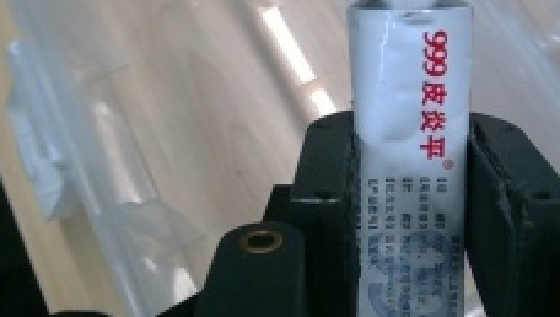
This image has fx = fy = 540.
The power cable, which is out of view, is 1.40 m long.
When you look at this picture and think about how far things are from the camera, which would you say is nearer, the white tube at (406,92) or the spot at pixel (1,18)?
the white tube at (406,92)
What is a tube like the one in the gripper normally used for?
It is used to hold ointment or cream that is squeezed out and put on the skin.
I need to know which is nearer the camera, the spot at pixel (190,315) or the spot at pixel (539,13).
the spot at pixel (190,315)
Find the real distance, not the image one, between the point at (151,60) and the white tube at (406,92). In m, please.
roughly 0.282 m
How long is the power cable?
1.40 m
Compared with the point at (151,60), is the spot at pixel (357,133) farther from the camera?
no
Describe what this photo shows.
A black gripper holds a white tube with red and dark printing between its jaws. Behind it is a light wood-coloured surface with clear, shiny plastic on it. A pale, crumpled-looking item lies toward the left side.
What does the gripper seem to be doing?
It seems to be gripping a white tube, perhaps to pick it up or move it.
